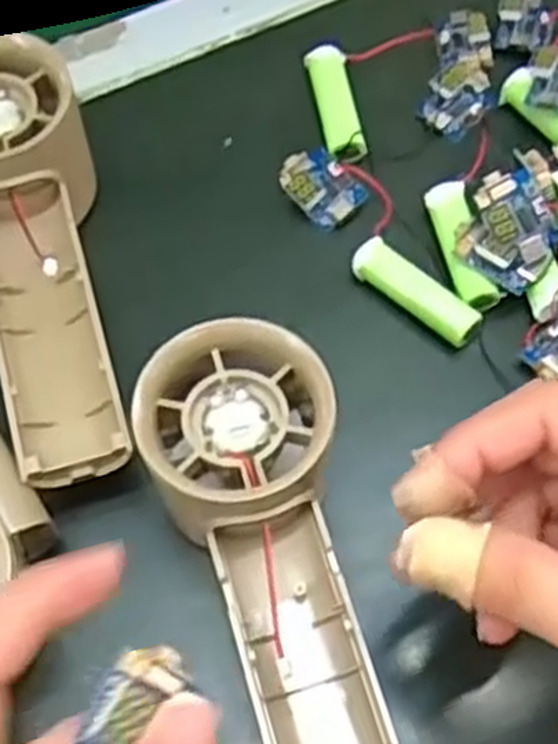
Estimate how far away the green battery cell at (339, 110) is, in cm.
39.4
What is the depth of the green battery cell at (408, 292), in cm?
35.8
